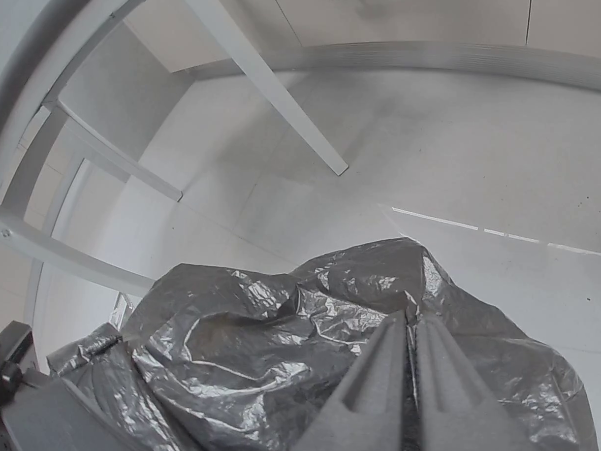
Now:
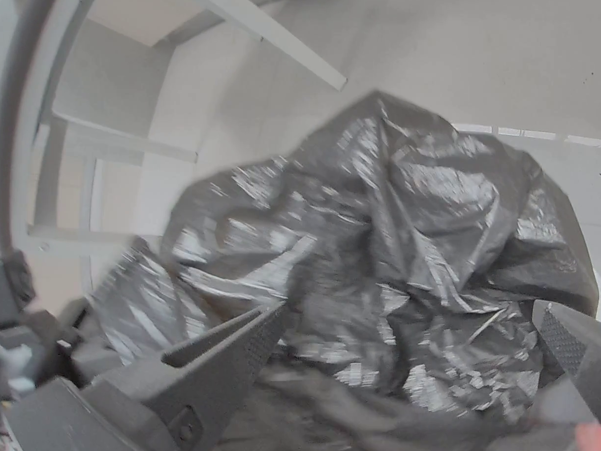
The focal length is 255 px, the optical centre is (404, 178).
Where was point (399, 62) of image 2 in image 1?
[402, 160]
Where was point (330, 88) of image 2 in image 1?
[329, 171]
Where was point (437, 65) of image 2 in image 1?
[439, 171]
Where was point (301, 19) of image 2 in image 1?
[318, 96]
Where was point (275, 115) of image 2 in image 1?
[270, 183]
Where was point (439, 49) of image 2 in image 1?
[443, 155]
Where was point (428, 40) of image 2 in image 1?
[434, 145]
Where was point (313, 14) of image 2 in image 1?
[330, 93]
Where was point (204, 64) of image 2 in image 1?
[215, 108]
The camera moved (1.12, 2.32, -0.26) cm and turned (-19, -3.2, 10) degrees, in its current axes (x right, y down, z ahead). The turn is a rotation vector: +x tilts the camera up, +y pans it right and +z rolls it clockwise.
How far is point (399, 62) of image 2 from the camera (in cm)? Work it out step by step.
Same point in image 1: (402, 160)
Lens distortion: too large to triangulate
Depth ≈ 40.2 cm
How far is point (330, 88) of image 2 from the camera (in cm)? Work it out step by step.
Same point in image 1: (329, 171)
Lens distortion: small
Without the rotation = (329, 171) rotated by (19, 3.2, -10) degrees = (333, 97)
Shift in y = 97 - 88 = 9 px, too small to triangulate
Depth ≈ 44.4 cm
